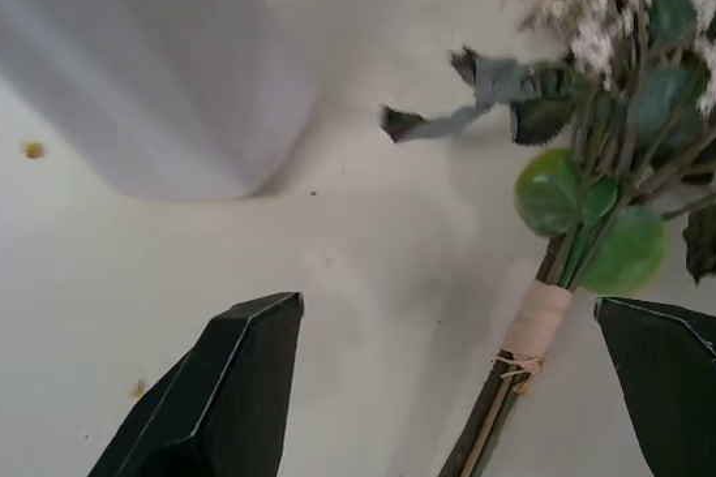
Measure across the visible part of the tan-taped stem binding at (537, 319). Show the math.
Actual size: about 2.7 cm
Edge pixels: (517, 364), (553, 285)
Apparent size = sqrt((553 - 517)^2 + (364 - 285)^2) = 87 px
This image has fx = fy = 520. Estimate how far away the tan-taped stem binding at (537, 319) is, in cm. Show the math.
Distance = focal length * actual size / apparent size = 520 * 2.7 / 87 = 16.1 cm
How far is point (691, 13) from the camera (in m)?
0.140
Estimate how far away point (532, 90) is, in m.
0.134
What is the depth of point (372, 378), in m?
0.171
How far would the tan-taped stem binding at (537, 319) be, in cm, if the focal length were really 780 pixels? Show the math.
Distance = focal length * actual size / apparent size = 780 * 2.7 / 87 = 24.2 cm
